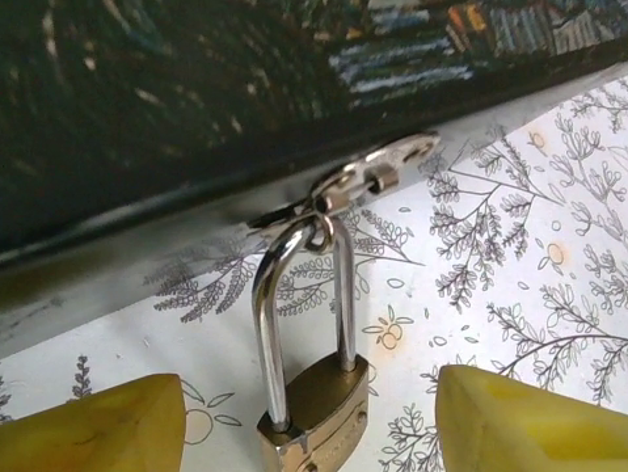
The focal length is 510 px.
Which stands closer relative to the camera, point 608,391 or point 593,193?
point 608,391

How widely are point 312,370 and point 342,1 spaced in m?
0.08

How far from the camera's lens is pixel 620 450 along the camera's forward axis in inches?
2.62

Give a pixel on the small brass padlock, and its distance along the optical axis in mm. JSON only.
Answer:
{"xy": [316, 424], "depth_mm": 110}

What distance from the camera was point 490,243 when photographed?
0.19 m

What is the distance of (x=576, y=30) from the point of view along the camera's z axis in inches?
3.75

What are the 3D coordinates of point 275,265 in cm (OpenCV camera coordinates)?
(-0.6, 0.5, 8.2)

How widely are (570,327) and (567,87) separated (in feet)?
0.44

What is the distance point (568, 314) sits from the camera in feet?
0.67

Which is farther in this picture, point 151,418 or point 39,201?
point 151,418

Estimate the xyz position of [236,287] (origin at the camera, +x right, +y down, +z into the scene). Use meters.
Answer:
(-0.021, 0.014, 0.138)

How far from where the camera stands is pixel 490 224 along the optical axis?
198 millimetres

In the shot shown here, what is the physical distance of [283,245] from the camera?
0.08 meters

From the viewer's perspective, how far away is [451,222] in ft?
0.61

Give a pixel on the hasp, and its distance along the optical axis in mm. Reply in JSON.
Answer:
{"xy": [365, 173], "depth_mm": 69}

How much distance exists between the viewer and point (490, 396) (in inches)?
3.15

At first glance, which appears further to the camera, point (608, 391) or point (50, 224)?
point (608, 391)

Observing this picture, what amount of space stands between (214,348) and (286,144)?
3.47 inches

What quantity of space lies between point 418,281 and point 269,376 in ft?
0.28
